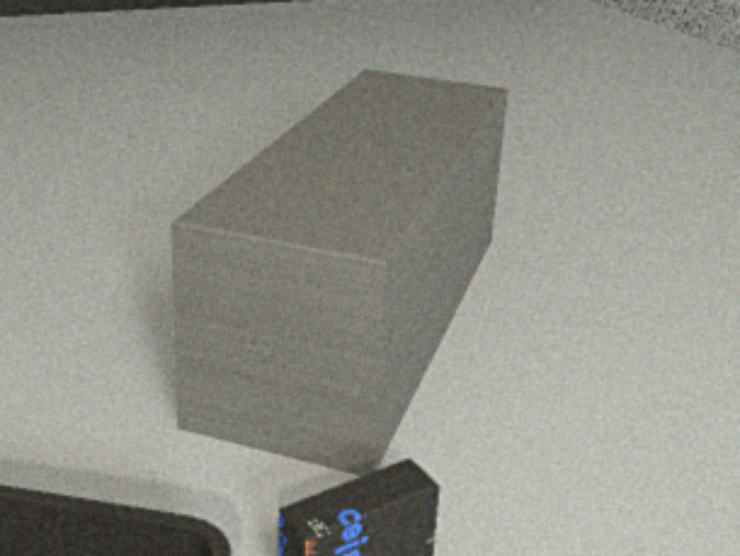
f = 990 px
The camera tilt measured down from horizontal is 28 degrees.
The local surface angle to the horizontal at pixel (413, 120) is 0 degrees.
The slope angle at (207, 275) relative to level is 90 degrees.
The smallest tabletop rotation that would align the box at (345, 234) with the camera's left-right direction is 72 degrees.
